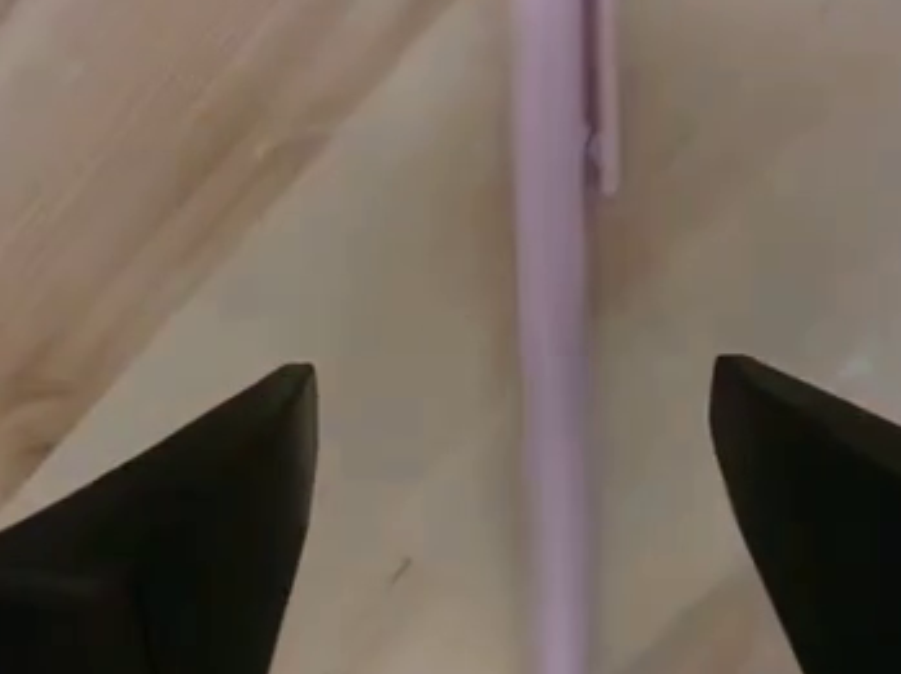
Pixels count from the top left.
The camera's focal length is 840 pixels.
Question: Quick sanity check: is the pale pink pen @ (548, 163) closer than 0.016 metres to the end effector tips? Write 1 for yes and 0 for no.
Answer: 0

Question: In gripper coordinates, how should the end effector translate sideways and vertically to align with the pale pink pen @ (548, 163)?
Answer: 0.005 metres right and 0.028 metres up

